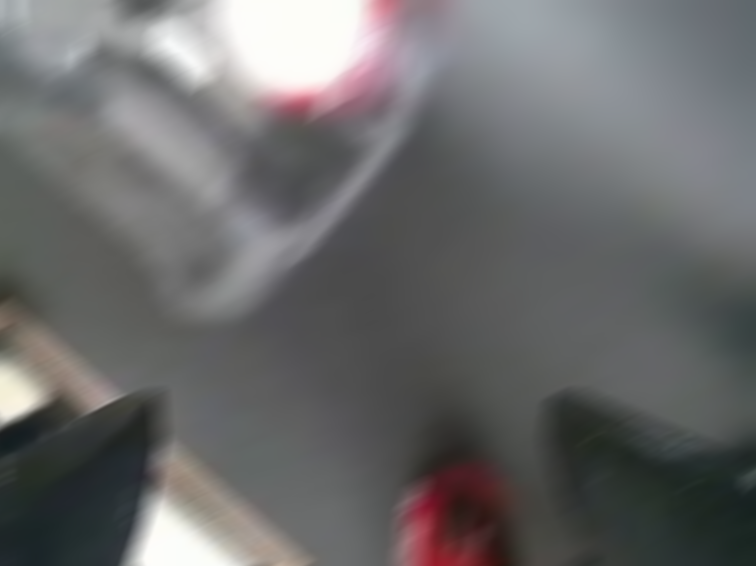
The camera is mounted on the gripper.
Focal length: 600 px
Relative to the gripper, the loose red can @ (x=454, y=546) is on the right.
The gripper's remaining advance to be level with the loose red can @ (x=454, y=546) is 13.7 centimeters.
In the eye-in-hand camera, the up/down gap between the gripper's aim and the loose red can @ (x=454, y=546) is 15.2 centimeters down.
